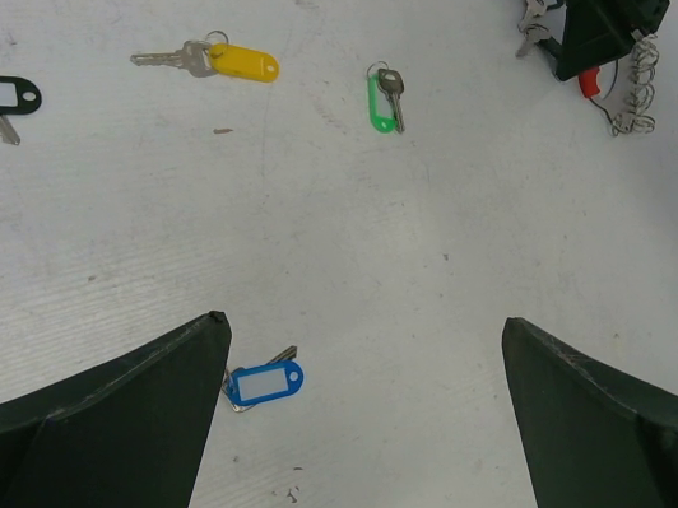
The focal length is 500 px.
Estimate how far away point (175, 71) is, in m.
0.325
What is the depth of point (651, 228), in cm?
50.5
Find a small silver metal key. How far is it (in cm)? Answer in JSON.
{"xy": [187, 59], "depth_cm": 33.0}
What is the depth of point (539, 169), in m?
0.452
